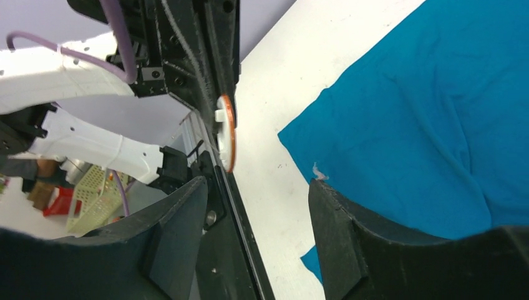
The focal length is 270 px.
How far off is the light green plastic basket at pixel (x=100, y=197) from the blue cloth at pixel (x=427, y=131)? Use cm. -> about 93.7 cm
